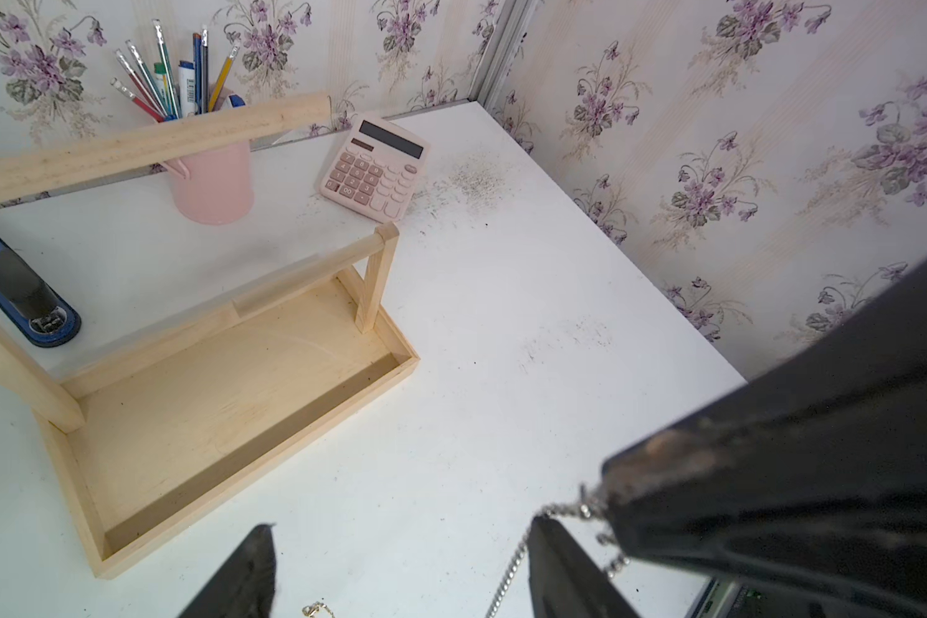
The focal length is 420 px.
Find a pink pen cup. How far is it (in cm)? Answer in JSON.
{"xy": [212, 177], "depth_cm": 45.0}
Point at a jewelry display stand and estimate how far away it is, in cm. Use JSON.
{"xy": [166, 427], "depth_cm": 37.6}
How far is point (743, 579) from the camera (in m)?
0.065
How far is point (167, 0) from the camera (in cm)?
43.2
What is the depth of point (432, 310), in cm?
52.1
